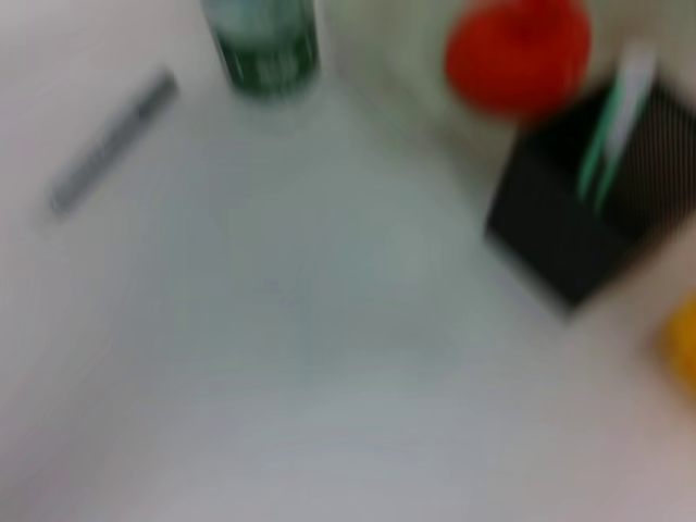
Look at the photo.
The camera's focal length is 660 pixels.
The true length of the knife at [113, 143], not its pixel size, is 106 mm.
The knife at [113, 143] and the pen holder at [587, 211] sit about 270 mm from each other.
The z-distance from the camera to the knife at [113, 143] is 391 mm.
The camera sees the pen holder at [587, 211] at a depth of 277 mm.
